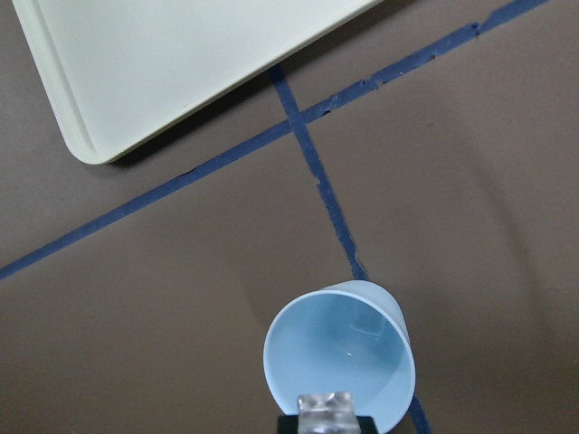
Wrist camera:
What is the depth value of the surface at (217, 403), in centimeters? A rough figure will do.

It's 32 cm away.

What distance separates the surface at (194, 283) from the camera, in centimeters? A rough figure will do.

About 33 cm from the camera.

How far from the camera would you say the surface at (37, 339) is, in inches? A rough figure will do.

Around 15 in.

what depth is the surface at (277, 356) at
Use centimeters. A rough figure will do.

I'd estimate 23 cm.

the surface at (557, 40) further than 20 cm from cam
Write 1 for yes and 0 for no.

1

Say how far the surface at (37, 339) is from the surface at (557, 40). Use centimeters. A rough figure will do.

Best guess: 46 cm.

